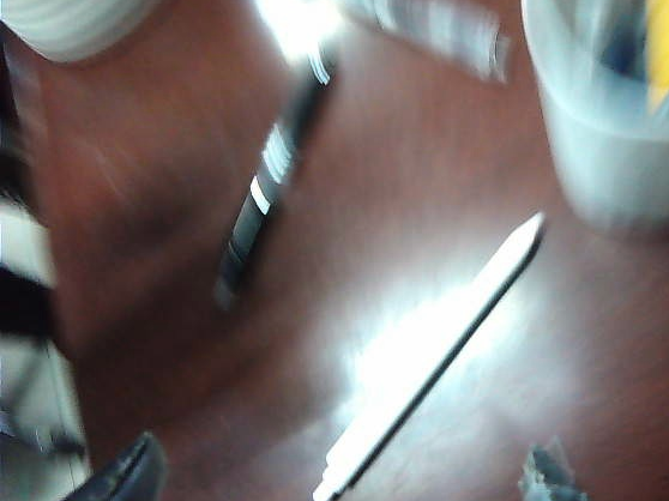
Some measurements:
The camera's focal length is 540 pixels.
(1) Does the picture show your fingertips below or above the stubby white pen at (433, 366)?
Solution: Below.
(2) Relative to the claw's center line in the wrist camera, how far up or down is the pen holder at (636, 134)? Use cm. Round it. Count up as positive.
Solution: 3
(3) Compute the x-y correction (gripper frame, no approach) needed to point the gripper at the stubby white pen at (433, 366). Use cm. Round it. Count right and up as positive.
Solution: (2, -8)
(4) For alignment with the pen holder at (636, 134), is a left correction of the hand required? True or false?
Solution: False.
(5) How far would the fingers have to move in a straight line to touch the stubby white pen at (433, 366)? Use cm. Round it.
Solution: 13
